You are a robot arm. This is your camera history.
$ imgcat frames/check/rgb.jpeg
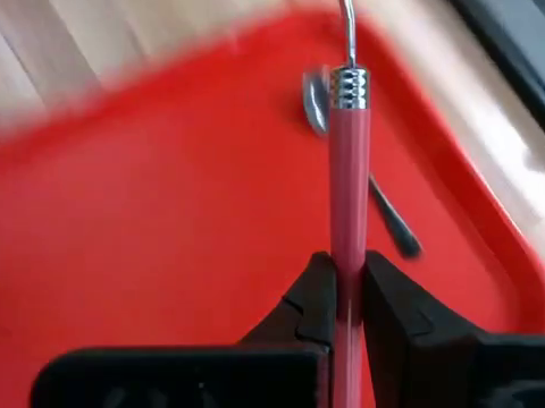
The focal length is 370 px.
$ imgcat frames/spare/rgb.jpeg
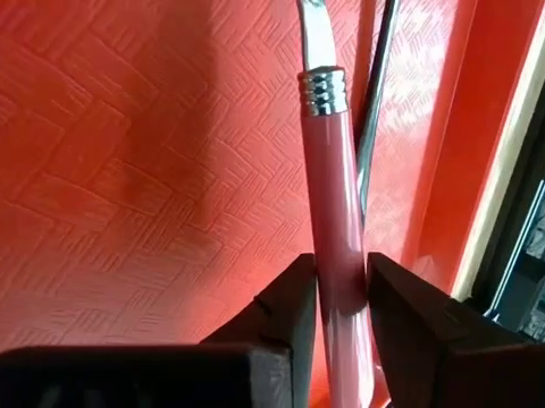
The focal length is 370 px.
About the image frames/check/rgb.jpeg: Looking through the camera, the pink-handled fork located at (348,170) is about 0.09 metres away.
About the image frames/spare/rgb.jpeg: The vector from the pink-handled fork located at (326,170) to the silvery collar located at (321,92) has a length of 0.02 metres.
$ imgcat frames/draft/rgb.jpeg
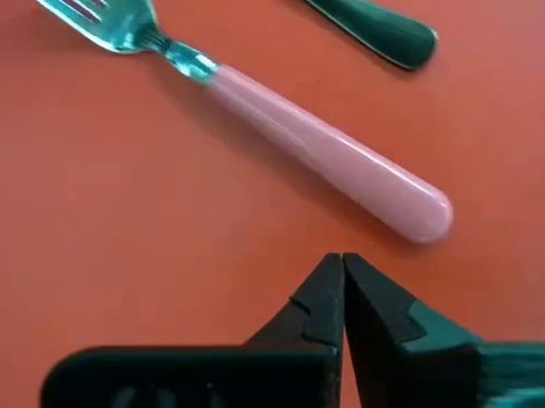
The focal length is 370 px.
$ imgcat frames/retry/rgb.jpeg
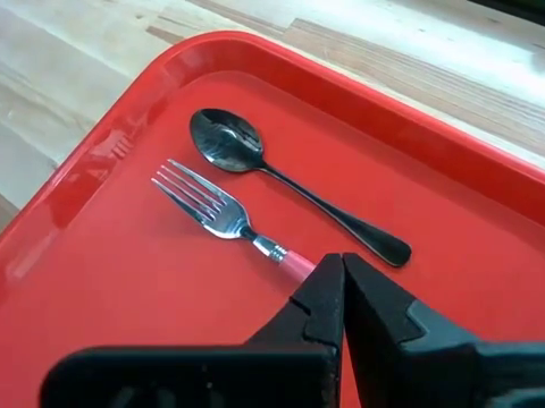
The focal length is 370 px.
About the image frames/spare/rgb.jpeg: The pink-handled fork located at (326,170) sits 0.09 metres from the camera.
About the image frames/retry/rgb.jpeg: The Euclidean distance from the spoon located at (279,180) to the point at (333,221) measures 0.05 metres.
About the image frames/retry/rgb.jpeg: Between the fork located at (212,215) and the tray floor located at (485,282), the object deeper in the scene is the fork.
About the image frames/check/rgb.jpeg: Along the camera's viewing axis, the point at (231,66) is 0.32 metres out.
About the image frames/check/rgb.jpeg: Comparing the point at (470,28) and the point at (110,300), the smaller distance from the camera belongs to the point at (110,300).
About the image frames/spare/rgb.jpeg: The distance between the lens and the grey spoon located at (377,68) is 0.11 metres.
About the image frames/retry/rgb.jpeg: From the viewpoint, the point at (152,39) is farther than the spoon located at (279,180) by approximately 0.08 metres.
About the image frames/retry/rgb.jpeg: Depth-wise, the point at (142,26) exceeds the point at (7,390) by 0.09 metres.
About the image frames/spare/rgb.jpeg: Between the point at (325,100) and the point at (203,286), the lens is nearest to the point at (325,100).
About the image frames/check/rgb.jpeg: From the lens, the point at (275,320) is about 0.07 metres away.
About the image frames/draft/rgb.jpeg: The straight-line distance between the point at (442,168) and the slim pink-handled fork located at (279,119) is 0.06 metres.
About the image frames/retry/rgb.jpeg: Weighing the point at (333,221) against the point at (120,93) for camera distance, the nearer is the point at (333,221).
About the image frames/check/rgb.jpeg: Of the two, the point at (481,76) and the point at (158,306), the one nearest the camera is the point at (158,306).
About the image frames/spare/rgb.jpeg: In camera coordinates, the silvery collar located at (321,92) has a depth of 0.08 metres.
